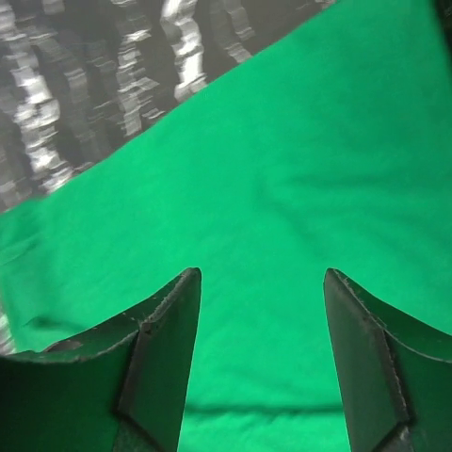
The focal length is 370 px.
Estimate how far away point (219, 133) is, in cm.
26.7
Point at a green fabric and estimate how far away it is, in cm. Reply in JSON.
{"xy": [328, 154], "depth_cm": 23.3}
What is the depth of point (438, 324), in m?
0.226
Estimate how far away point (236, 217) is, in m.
0.279
